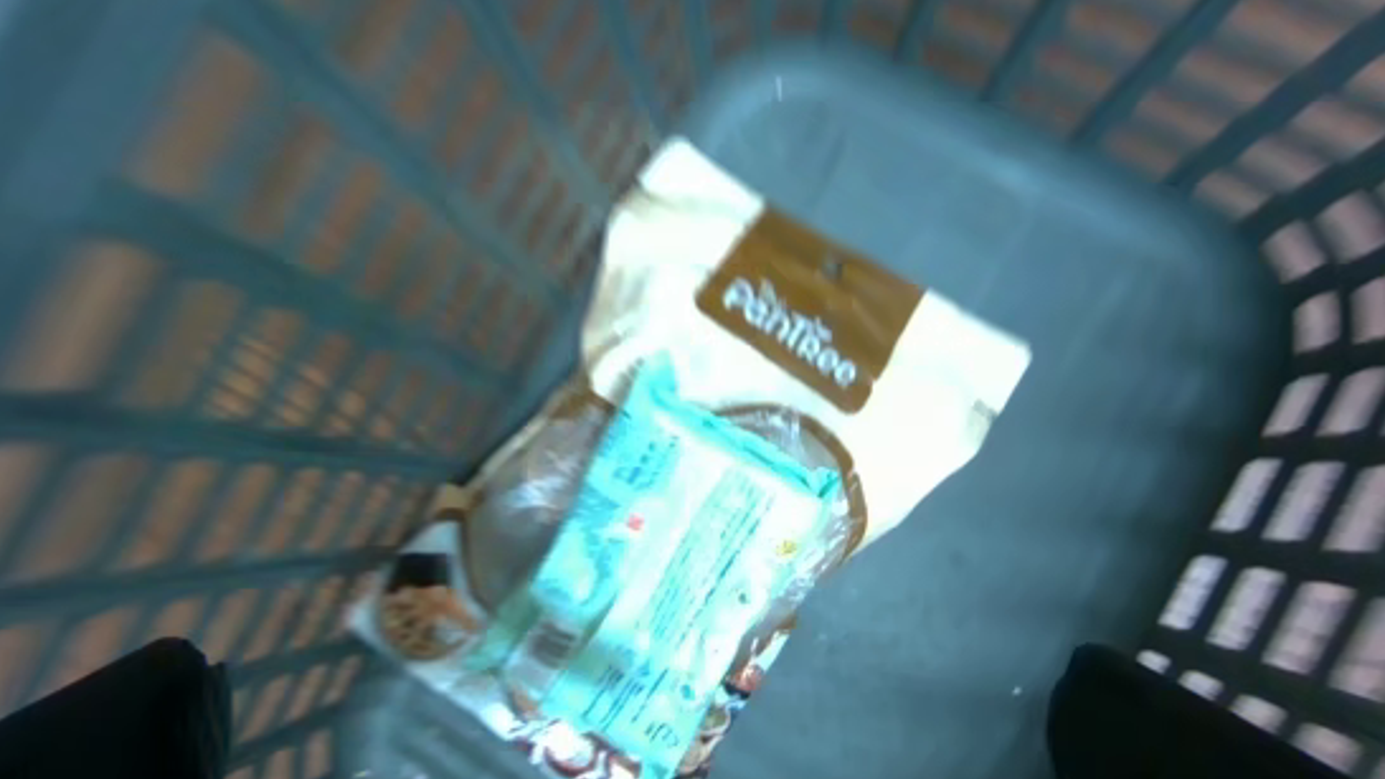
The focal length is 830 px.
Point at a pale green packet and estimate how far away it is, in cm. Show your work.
Position in the image: (655, 582)
Endpoints: (562, 719), (748, 432)
Apparent size = √((748 - 562)² + (719 - 432)²) = 342 px
Actual size ≈ 11.5 cm
Depth = focal length × actual size / apparent size = 830 × 11.5 / 342 = 27.9 cm
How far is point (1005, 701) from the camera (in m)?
0.293
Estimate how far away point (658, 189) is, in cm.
31.2
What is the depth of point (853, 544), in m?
0.296
